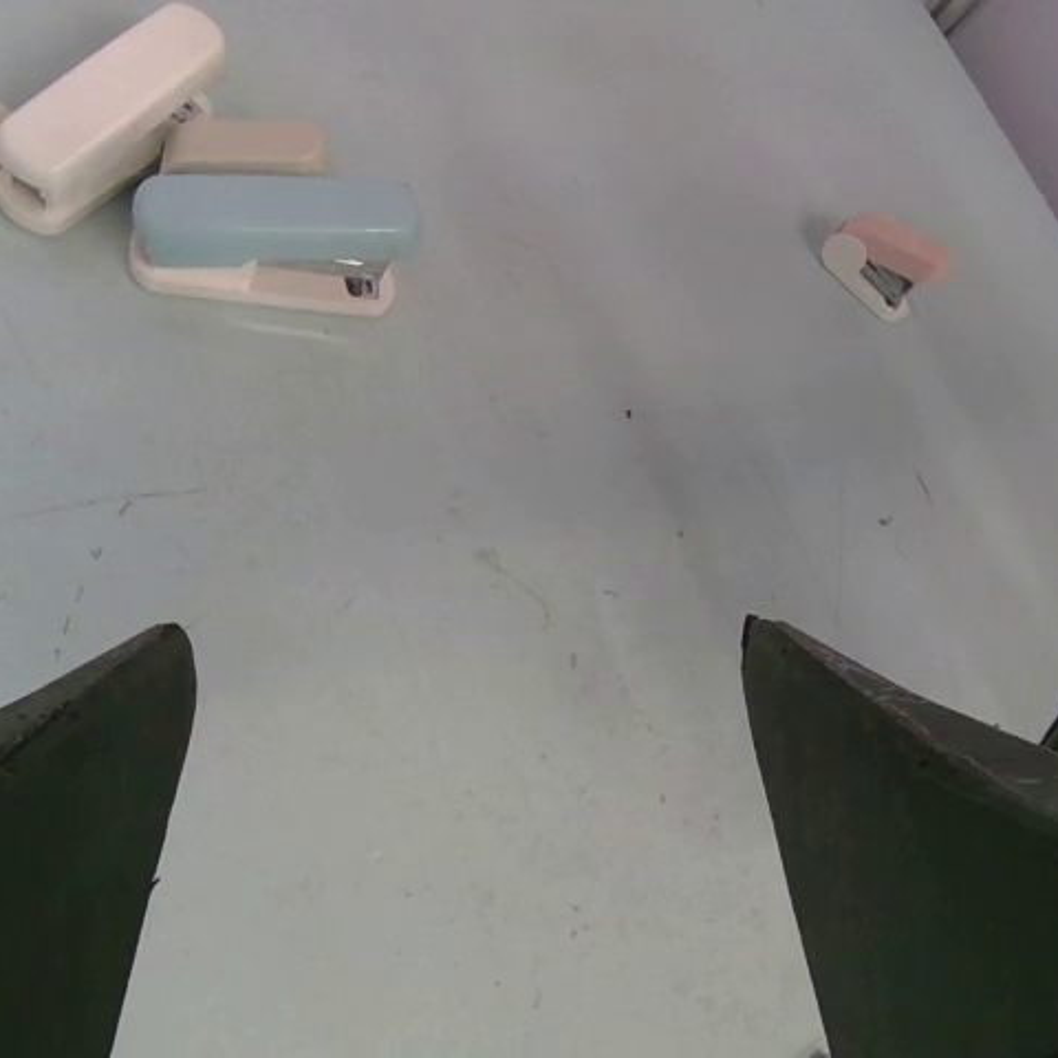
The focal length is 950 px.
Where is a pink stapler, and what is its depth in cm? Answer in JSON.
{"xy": [882, 258], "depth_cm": 55.0}
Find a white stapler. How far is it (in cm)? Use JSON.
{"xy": [78, 142], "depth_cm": 33.0}
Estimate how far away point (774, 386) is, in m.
0.500
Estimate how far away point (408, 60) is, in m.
0.484
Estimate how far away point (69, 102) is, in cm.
33.3
